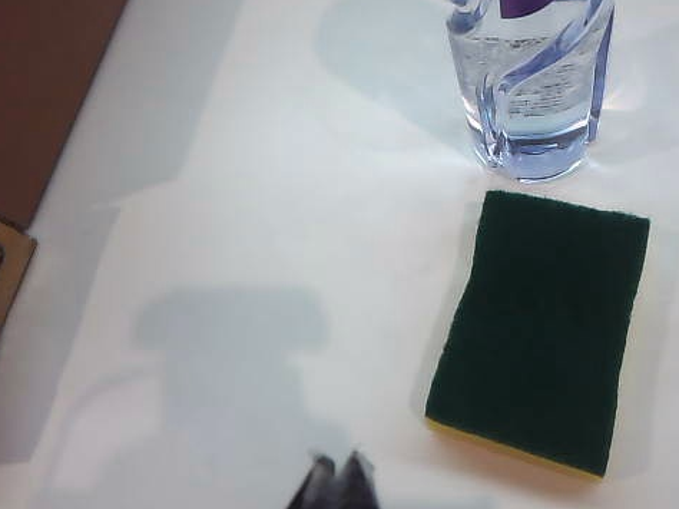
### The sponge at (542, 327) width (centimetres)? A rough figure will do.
7

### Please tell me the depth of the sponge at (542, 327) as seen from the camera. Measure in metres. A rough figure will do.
0.26

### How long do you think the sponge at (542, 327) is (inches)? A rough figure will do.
4

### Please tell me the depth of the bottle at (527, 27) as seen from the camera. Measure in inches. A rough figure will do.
8

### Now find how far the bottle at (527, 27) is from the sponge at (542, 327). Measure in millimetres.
116

